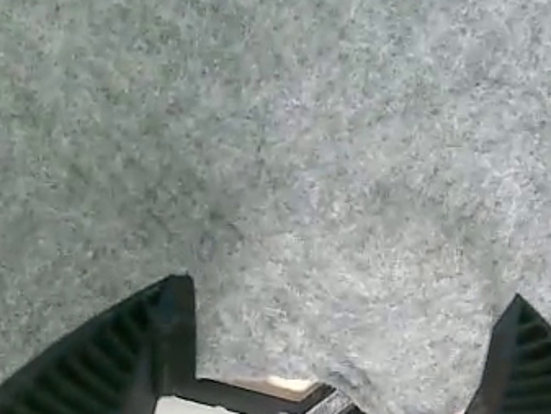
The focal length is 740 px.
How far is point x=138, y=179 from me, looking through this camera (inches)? Looks like 7.9 inches.
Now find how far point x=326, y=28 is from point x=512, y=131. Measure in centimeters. Best guess: 5.8 centimeters.
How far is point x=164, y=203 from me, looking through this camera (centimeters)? 20.2 centimeters, roughly.
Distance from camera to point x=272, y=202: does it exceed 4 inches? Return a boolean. True
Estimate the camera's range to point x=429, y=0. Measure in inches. Roughly 7.4 inches.
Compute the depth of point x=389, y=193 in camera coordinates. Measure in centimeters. The depth is 20.4 centimeters.
